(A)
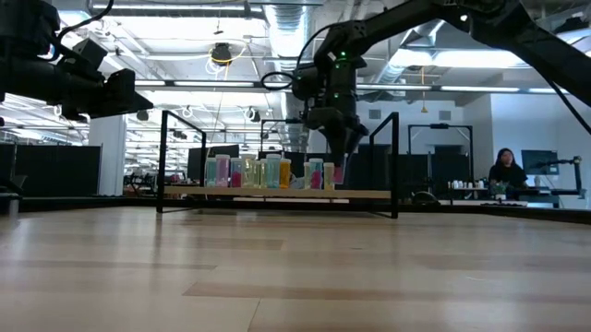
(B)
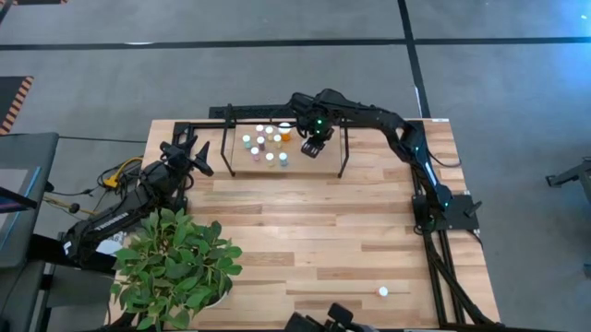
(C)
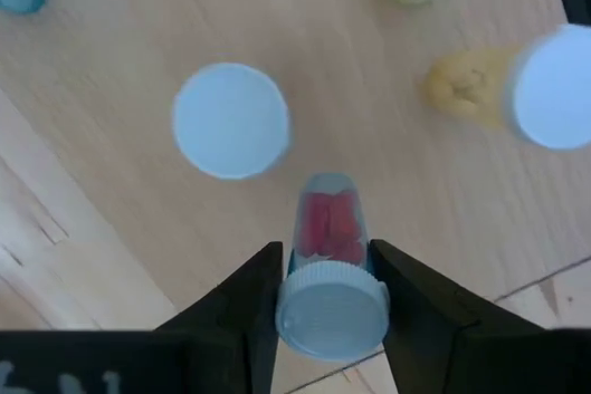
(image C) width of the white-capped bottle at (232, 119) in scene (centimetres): 2.7
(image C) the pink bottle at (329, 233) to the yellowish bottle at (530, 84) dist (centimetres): 6.0
